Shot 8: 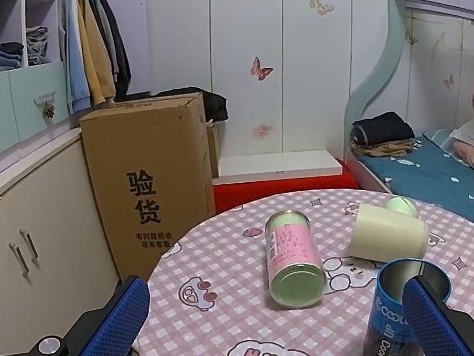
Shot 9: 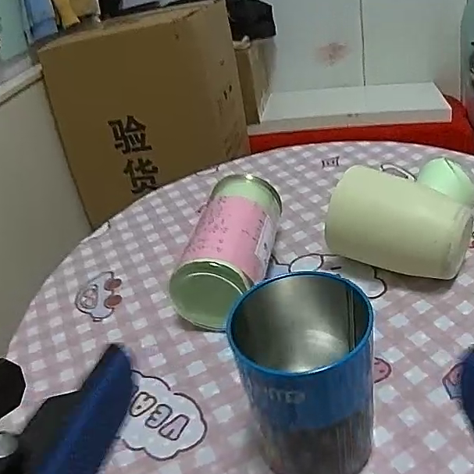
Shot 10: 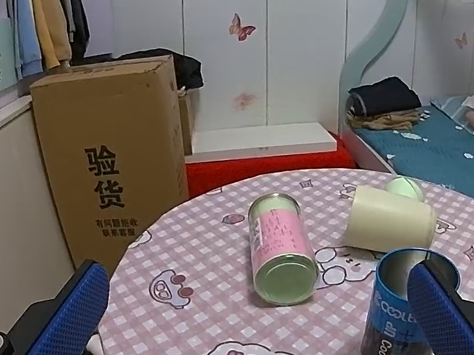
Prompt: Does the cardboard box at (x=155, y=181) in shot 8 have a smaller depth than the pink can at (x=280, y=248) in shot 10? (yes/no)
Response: no

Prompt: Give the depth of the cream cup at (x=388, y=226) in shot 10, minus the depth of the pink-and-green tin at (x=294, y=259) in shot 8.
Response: 6.2 centimetres

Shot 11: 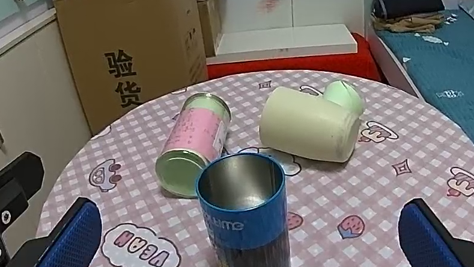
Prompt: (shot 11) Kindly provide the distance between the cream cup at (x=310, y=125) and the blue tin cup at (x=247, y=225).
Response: 19.0 centimetres

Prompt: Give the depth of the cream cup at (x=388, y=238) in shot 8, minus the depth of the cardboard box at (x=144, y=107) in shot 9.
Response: -70.6 centimetres

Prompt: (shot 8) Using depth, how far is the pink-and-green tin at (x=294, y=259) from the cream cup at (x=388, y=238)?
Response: 13.8 centimetres

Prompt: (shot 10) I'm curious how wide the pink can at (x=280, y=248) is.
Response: 6.1 centimetres

